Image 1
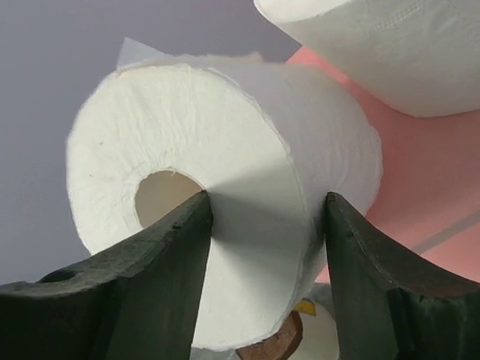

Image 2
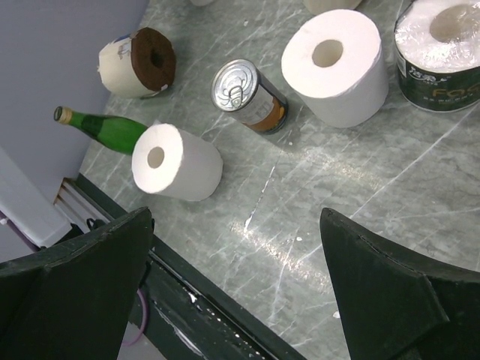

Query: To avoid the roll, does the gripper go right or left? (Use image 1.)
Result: Left
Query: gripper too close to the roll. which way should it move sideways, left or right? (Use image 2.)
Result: Left
